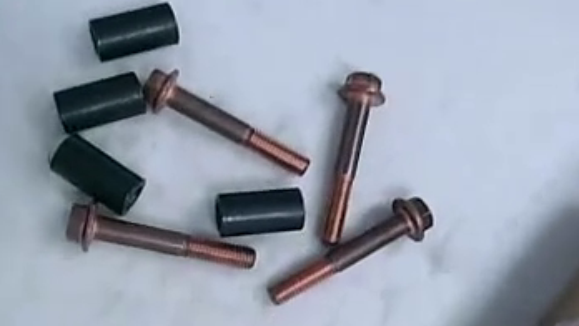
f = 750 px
**In this picture, how far from the camera is the sleeve located at (x=260, y=212) in mm? No need to be exact. Reply in plain English.**
The sleeve located at (x=260, y=212) sits 300 mm from the camera.

**Is the sleeve located at (x=260, y=212) small enough across to fit a 40 mm opening? Return a boolean.**
True

**What is the true length of the sleeve located at (x=260, y=212), not its size in pixels in mm? No need to be exact. Reply in plain English.**
The real-world length of the sleeve located at (x=260, y=212) comes to approximately 36 mm.

**The nearby bolt located at (x=350, y=243) is how far from the camera in mm? No need to be exact. Reply in plain English.**
In camera coordinates, the nearby bolt located at (x=350, y=243) has a depth of 309 mm.

